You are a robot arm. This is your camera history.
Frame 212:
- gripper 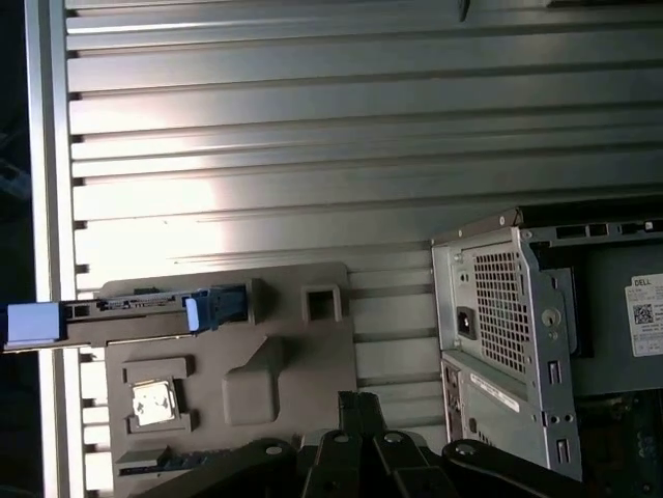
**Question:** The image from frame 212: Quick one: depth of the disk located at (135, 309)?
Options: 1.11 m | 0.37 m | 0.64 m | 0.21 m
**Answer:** 0.21 m

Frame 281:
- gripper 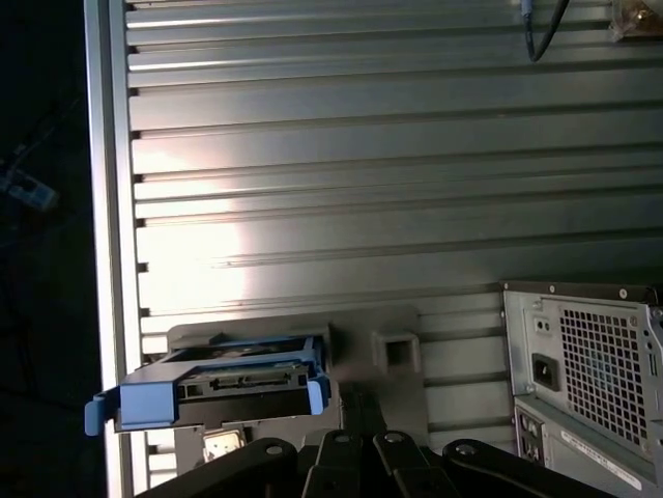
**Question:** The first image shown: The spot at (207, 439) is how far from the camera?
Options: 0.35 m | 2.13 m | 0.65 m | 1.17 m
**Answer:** 0.35 m

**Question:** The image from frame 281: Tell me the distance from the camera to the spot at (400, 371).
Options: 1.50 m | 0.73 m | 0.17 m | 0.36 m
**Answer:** 0.36 m

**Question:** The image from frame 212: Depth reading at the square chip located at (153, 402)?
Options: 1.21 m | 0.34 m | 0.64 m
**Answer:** 0.34 m

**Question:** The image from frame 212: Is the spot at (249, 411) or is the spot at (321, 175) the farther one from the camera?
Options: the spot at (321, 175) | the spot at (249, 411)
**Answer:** the spot at (321, 175)

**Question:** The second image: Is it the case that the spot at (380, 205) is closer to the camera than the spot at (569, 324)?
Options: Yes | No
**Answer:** No

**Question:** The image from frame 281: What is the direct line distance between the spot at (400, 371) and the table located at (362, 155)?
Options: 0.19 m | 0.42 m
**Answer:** 0.19 m

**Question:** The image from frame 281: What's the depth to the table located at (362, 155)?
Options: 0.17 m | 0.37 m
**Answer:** 0.37 m

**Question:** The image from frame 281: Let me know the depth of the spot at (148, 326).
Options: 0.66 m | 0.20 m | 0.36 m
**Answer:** 0.36 m

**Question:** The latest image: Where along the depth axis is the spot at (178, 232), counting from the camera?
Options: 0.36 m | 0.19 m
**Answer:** 0.36 m

